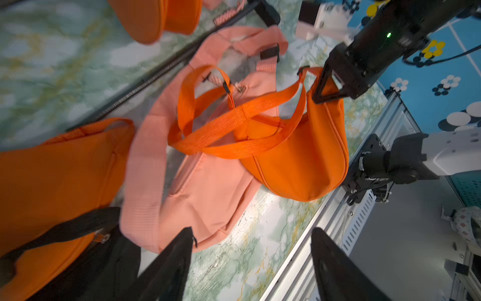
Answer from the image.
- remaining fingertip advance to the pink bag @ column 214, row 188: 6.1 inches
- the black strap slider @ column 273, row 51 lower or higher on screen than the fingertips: higher
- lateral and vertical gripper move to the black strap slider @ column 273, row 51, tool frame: 2.0 inches to the right; 3.4 inches up
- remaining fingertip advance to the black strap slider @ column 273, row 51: 12.5 inches
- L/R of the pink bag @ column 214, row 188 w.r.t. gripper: left
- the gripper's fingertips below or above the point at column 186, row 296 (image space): above
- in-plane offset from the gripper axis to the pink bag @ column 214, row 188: 2.2 inches to the left; 4.1 inches down
